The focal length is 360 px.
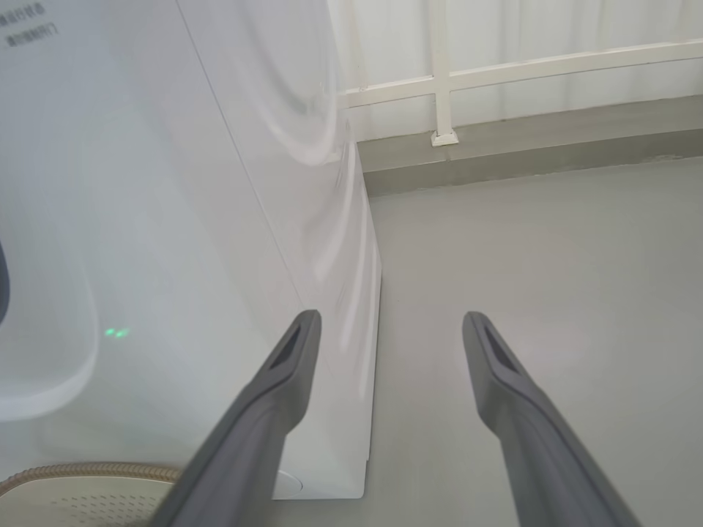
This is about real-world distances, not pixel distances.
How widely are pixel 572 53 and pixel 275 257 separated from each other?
107.3cm

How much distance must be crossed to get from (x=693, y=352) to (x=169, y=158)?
0.638 metres

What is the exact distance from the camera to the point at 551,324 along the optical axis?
0.539m

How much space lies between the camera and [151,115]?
5.83 inches

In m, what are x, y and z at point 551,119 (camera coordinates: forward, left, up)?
(1.038, -0.582, 0.423)

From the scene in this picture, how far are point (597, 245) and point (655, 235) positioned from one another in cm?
11.2

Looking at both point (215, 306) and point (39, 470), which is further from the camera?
point (39, 470)

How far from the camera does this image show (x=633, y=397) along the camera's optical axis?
1.367 ft

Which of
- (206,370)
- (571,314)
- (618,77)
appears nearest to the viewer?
(206,370)

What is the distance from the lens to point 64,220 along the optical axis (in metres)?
0.199

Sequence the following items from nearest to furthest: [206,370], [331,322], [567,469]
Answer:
[567,469] < [206,370] < [331,322]

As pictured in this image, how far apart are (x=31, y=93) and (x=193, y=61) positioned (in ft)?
0.206

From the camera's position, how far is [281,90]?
0.283 m

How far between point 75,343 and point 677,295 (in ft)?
2.503

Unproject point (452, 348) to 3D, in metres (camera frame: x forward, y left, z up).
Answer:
(0.549, -0.157, -0.134)

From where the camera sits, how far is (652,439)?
37.2 centimetres

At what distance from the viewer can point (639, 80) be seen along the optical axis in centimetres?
101.2

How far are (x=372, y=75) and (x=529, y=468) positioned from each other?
3.697ft

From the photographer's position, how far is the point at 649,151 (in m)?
0.853

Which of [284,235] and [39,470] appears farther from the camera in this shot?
[39,470]

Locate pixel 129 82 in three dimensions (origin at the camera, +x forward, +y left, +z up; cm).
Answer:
(14.1, 8.1, 6.6)

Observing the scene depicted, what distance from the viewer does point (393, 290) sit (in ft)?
2.269

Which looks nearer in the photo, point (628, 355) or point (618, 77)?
point (628, 355)
